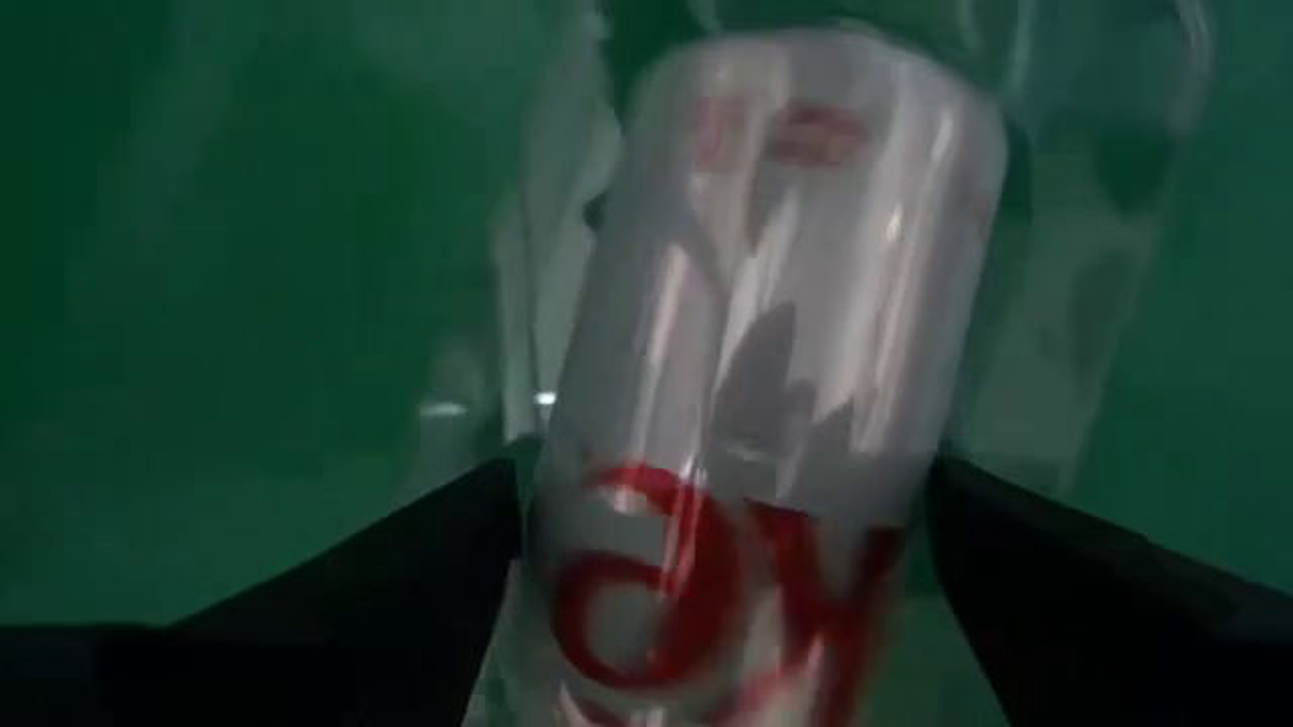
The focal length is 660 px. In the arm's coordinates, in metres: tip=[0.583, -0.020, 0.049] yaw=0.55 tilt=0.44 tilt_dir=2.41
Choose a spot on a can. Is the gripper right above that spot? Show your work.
Can: pixel (758, 384)
Where the gripper would land: (716, 480)
Gap right in the image ≈ 0.006 m
Gap up in the image ≈ 0.015 m
Image right, in the arm's axes = (cos(yaw), sin(yaw)) = (cos(0.55), sin(0.55)) = (0.853, 0.523)
Image up, in the arm's axes = (-sin(yaw), cos(yaw)) = (-0.523, 0.853)
Move = gap right × image right + gap up × image up = 0.006 × (0.853, 0.523) + 0.015 × (-0.523, 0.853) = (-0.003, 0.016) m
New position = tip + move = (0.583, -0.020) + (-0.003, 0.016) = (0.580, -0.004) m
Distance to move = √((-0.003)² + 0.016²) = 0.016 m
Lined up (within 0.02 m)? 0.016 < 0.02, so yes
